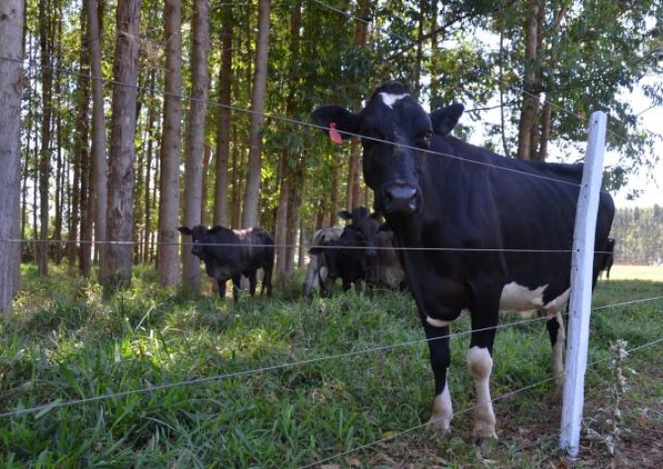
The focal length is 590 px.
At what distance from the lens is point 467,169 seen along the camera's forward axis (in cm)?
423

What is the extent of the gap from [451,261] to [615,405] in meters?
1.44

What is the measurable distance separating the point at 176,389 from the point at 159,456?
2.35 ft

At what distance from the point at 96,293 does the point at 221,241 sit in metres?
3.78

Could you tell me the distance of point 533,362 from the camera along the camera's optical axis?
18.6ft

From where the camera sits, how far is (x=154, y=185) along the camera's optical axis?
26.0m

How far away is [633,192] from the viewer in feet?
52.4

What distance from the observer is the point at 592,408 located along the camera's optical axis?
180 inches

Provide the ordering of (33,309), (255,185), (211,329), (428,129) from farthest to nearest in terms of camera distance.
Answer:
1. (255,185)
2. (33,309)
3. (211,329)
4. (428,129)

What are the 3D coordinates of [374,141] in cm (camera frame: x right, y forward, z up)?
(27, 368, 58)

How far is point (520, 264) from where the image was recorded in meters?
4.41

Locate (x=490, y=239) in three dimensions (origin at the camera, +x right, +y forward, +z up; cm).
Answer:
(108, 401, -4)

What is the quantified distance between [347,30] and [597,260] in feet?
32.2

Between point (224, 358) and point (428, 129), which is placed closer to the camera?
point (428, 129)

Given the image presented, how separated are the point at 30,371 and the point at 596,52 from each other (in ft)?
39.4

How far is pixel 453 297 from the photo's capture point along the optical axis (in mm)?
4000

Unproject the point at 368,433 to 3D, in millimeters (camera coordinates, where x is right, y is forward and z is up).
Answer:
(244, 3898, -1313)

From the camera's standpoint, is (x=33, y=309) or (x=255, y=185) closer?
(x=33, y=309)

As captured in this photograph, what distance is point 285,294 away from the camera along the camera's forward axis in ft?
39.2

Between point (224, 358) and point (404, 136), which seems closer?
point (404, 136)

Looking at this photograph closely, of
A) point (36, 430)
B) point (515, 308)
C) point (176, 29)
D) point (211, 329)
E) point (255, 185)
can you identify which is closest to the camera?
point (36, 430)

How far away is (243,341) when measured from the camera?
5391 millimetres

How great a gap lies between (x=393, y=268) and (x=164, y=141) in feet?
16.1
